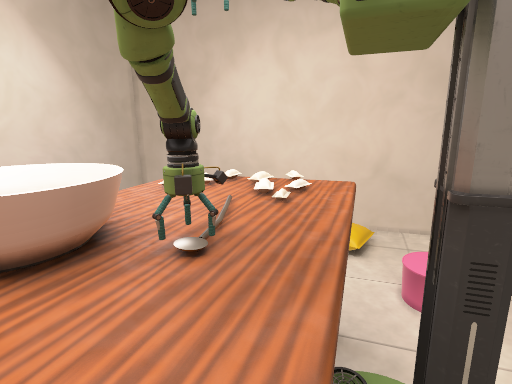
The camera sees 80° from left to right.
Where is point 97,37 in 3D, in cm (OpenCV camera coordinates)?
(-152.1, -148.3, 291.0)

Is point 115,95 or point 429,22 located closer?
point 429,22

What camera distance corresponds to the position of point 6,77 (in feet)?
7.205

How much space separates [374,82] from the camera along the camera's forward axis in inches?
102.13

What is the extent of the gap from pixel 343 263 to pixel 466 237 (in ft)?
0.658

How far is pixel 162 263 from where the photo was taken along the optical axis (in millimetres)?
562

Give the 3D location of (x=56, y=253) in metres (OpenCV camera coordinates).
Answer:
(-0.382, 0.118, 0.581)

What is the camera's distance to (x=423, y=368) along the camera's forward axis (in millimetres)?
608

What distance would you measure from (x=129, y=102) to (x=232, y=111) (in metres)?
1.209

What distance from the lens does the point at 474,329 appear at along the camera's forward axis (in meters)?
0.510

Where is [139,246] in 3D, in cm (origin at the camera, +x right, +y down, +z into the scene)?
(-24.7, 11.5, 64.2)

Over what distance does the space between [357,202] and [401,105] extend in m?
0.921

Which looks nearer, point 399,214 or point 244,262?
point 244,262

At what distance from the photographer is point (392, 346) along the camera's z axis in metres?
1.371

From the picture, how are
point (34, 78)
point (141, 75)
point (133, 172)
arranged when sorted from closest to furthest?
1. point (141, 75)
2. point (34, 78)
3. point (133, 172)

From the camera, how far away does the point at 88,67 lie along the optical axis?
9.304 feet

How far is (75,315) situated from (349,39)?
0.613 metres

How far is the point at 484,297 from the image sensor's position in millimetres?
495

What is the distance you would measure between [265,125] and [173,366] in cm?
280.1

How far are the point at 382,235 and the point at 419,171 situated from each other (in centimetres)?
64.0

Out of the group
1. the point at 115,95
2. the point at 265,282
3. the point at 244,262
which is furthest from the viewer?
the point at 115,95

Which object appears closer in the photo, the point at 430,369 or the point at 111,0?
the point at 111,0

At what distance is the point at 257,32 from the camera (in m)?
2.826
